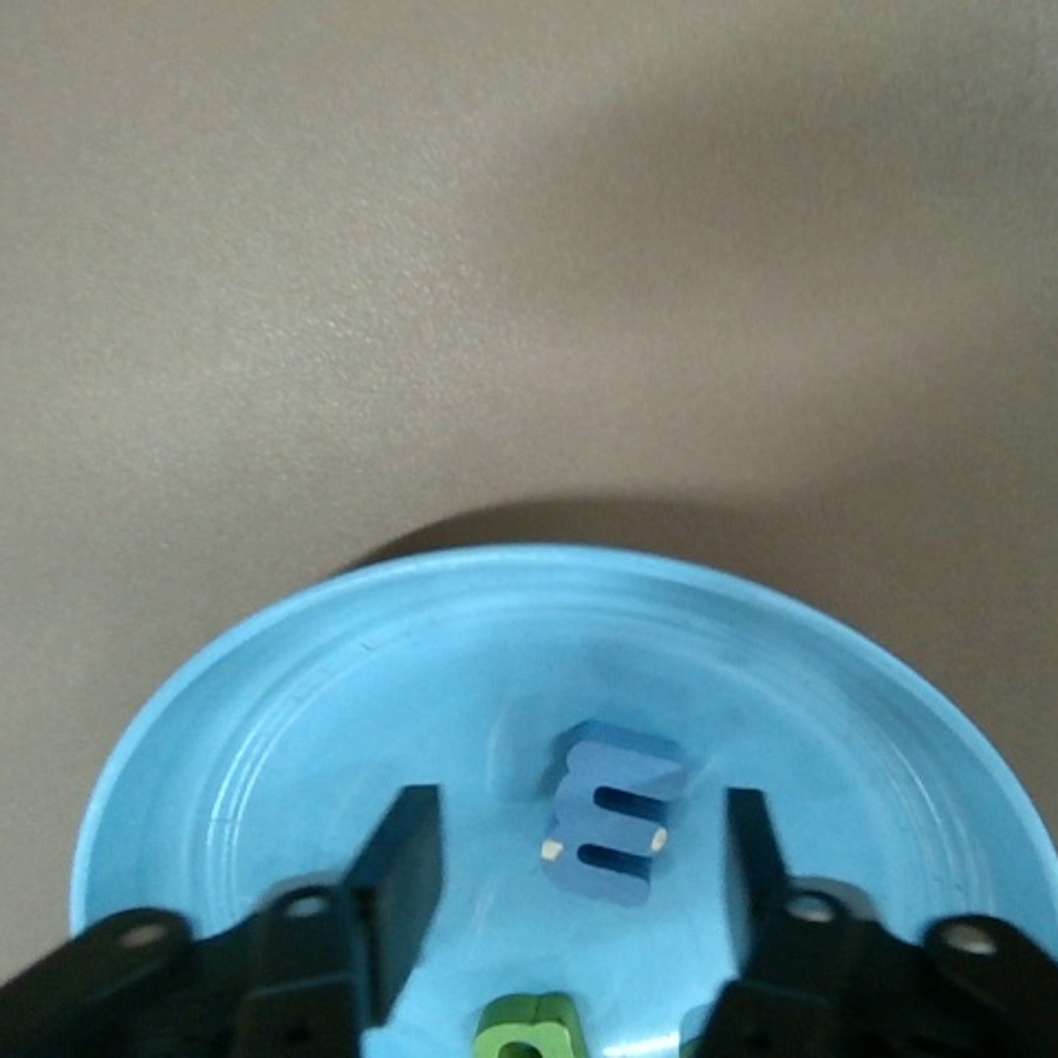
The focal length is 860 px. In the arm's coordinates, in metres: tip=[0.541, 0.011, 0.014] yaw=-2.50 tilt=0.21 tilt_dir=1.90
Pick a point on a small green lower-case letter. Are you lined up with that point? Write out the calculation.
Small green lower-case letter: pixel (521, 1026)
Spot straight below the gripper: (584, 834)
Offset right in the picture ≈ -0.017 m
Offset up in the picture ≈ -0.051 m
Picture right, in the arm's axes = (cos(yaw), sin(yaw)) = (cos(-2.50), sin(-2.50)) = (-0.801, -0.598)
Picture up, in the arm's axes = (-sin(yaw), cos(yaw)) = (0.598, -0.801)
Move = offset right × picture right + offset up × picture up = -0.017 × (-0.801, -0.598) + (-0.051) × (0.598, -0.801) = (-0.017, 0.051) m
Target = tip + move = (0.541, 0.011) + (-0.017, 0.051) = (0.524, 0.062) m
Length of the move = √((-0.017)² + 0.051²) = 0.054 m
Lined up (within 0.02 m)? 0.054 ≥ 0.02, so no
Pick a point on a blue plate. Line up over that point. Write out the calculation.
Blue plate: pixel (446, 666)
Spot straight below the gripper: (584, 834)
Offset right in the picture ≈ -0.027 m
Offset up in the picture ≈ 0.034 m
Picture right, in the arm's axes = (cos(yaw), sin(yaw)) = (cos(-2.50), sin(-2.50)) = (-0.801, -0.598)
Picture up, in the arm's axes = (-sin(yaw), cos(yaw)) = (0.598, -0.801)
Move = offset right × picture right + offset up × picture up = -0.027 × (-0.801, -0.598) + 0.034 × (0.598, -0.801) = (0.042, -0.011) m
Target = tip + move = (0.541, 0.011) + (0.042, -0.011) = (0.583, 0.000) m
Length of the move = √(0.042² + (-0.011)²) = 0.043 m
Lined up before the move (within 0.02 m)? 0.043 ≥ 0.02, so no
